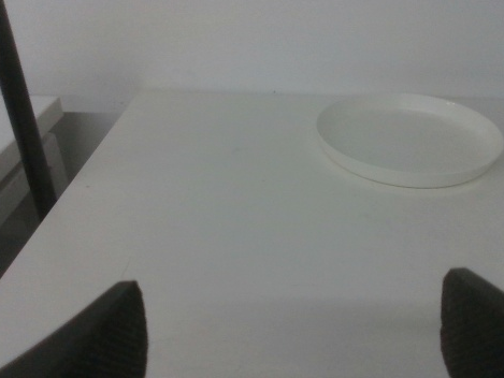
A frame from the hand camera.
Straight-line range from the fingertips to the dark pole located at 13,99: three hundred fifty-eight millimetres.
